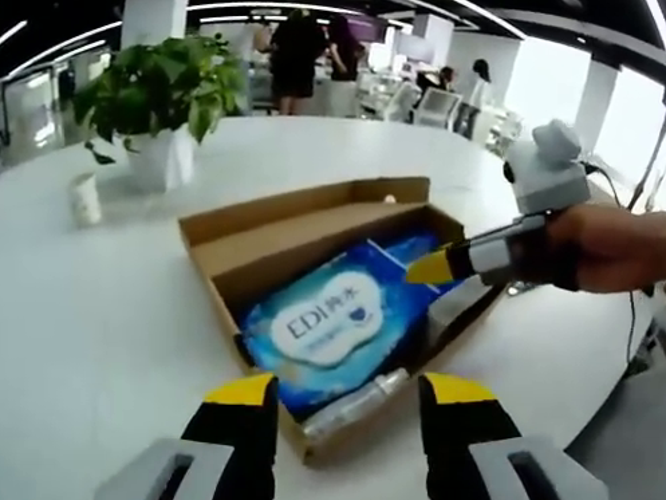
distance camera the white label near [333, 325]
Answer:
24.6 cm.
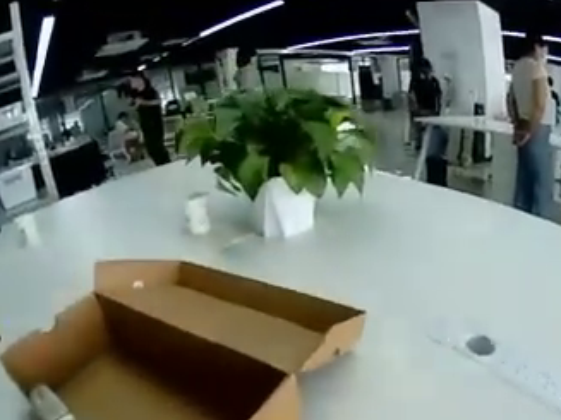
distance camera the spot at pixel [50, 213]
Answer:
125.3 cm.
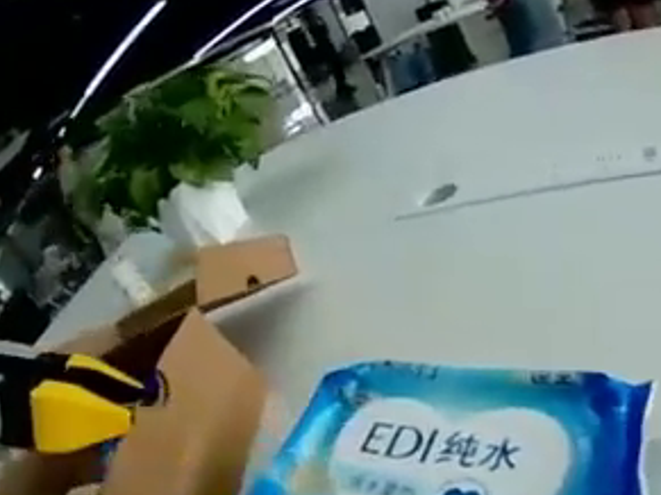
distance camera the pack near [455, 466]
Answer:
17.3 cm.
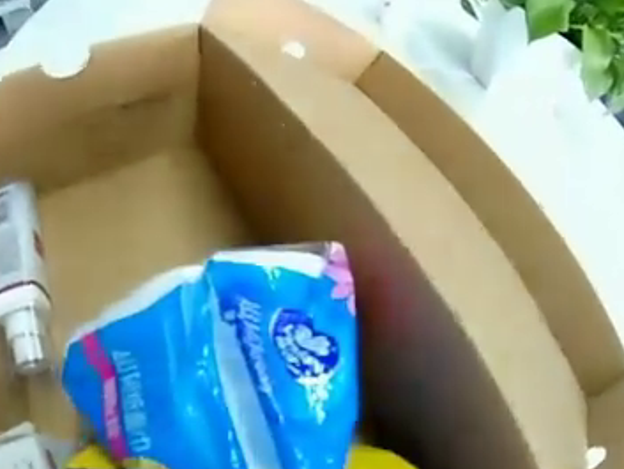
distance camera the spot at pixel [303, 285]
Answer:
9.6 cm.
